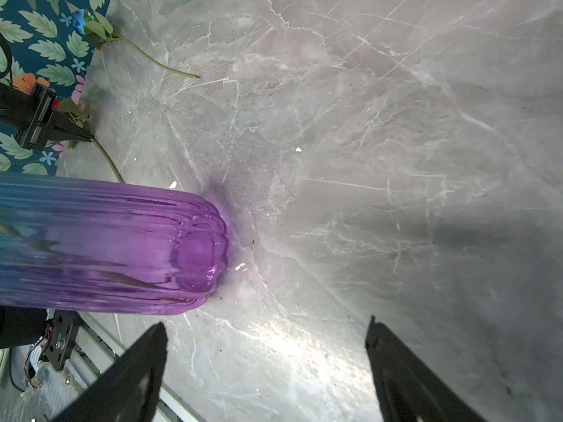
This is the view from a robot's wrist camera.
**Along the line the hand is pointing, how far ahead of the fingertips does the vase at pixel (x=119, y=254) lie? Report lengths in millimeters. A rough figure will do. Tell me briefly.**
Estimated 75 millimeters.

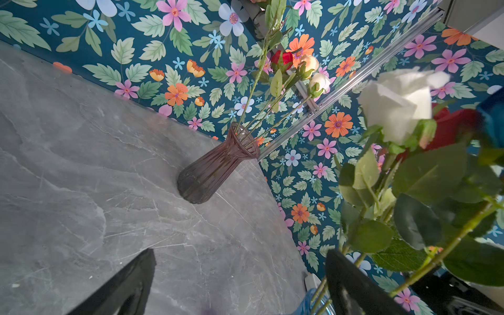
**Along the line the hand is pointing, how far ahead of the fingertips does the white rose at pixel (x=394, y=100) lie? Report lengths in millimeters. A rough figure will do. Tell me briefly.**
Estimated 72 millimeters.

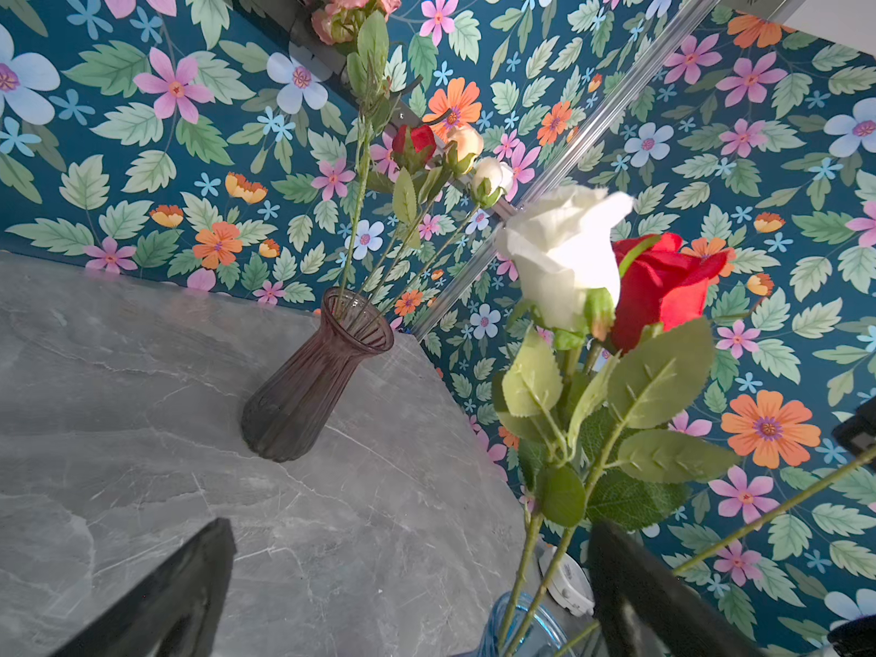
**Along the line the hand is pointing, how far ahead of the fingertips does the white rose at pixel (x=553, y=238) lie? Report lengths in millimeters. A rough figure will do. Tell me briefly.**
Estimated 86 millimeters.

